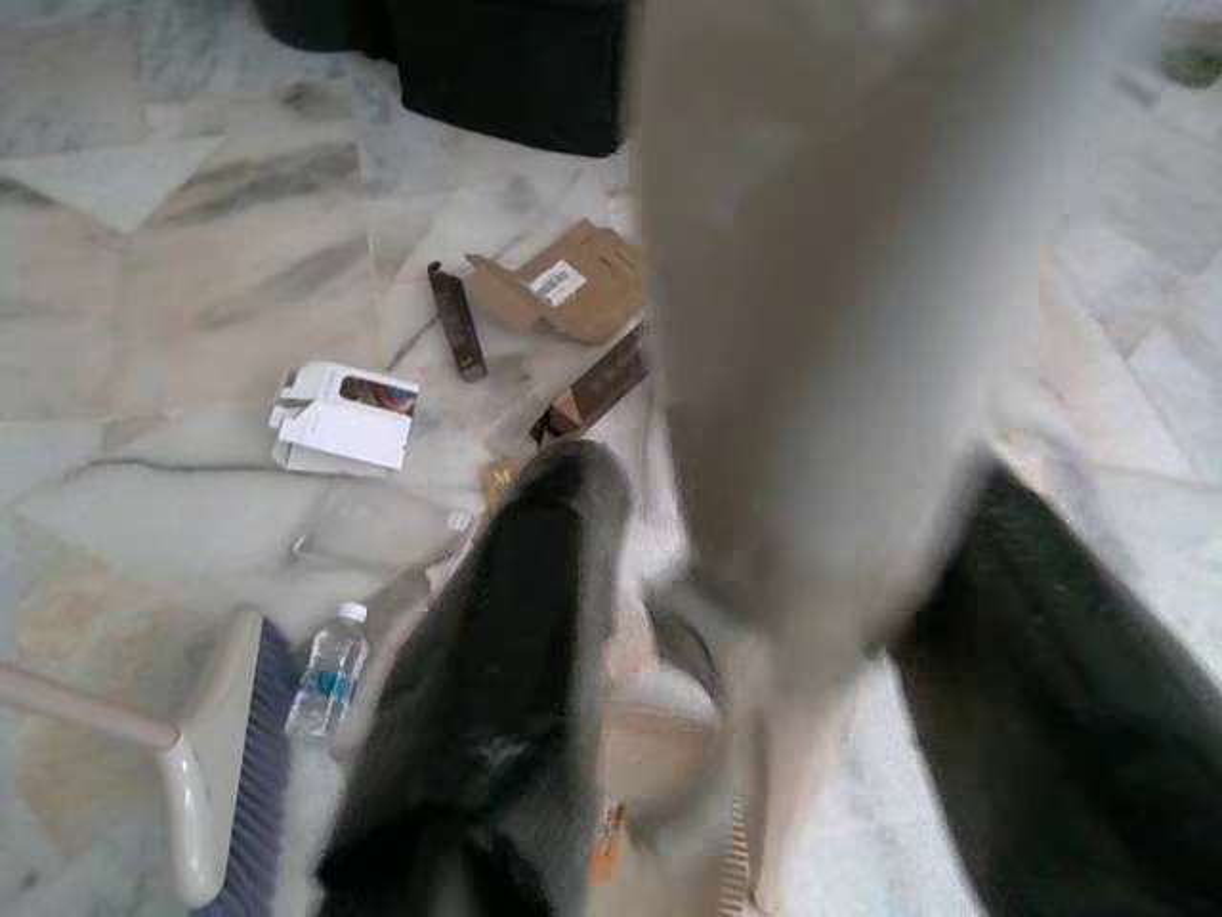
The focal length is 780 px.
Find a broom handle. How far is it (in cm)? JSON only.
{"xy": [121, 721], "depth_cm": 45.4}
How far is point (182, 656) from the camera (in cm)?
73.5
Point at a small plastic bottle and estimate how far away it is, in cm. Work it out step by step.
Position in the image: (340, 648)
Edge pixels: (309, 741), (354, 605)
Apparent size = sqrt((354 - 309)**2 + (741 - 605)**2) = 143 px
Real size ~ 12.6 cm
Distance = focal length * real size / apparent size = 780 * 12.6 / 143 = 68.7 cm
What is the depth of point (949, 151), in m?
0.069
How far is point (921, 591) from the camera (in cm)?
6.8
